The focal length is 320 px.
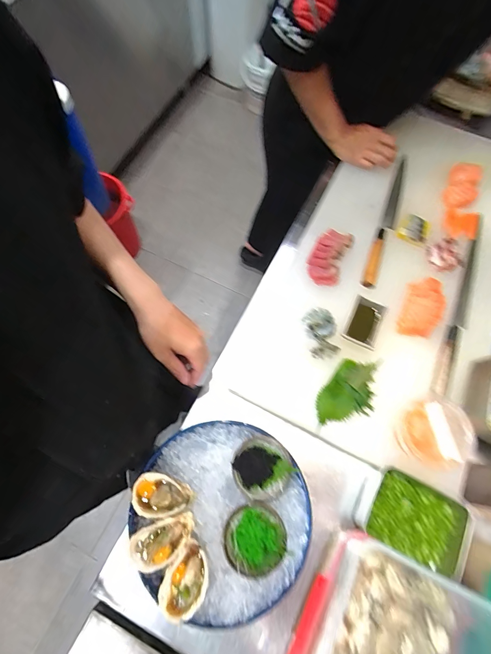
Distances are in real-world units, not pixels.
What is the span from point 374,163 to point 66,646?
1669 mm

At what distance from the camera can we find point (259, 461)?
42.4 centimetres

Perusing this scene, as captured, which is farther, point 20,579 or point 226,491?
point 20,579

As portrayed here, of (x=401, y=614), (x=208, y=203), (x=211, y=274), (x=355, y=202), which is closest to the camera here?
(x=401, y=614)

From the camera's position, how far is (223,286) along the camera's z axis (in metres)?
1.536

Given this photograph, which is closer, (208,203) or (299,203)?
(299,203)

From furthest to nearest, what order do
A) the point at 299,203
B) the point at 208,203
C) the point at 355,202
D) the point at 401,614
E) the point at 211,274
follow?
the point at 208,203 > the point at 211,274 > the point at 299,203 > the point at 355,202 > the point at 401,614

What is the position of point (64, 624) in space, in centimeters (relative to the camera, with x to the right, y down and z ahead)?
(-60.5, 99.4, 105.4)

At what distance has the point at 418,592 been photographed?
1.235ft

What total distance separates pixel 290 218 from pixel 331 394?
805 mm

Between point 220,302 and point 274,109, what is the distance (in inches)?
34.39

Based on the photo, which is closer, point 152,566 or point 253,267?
point 152,566

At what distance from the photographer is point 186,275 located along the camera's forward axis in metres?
1.559

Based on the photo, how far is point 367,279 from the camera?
58.1cm

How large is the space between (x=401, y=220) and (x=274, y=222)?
69.2 centimetres

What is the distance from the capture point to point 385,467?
1.562ft

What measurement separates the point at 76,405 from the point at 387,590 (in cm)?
42.9

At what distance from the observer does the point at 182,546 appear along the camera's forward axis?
402mm

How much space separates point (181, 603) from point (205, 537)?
74 mm

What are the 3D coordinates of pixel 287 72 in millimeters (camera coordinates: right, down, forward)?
(76, -464, 575)

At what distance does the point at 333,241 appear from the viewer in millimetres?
599

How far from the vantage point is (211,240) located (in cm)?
158.1

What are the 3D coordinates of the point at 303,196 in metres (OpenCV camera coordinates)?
(0.181, -0.411, 0.995)
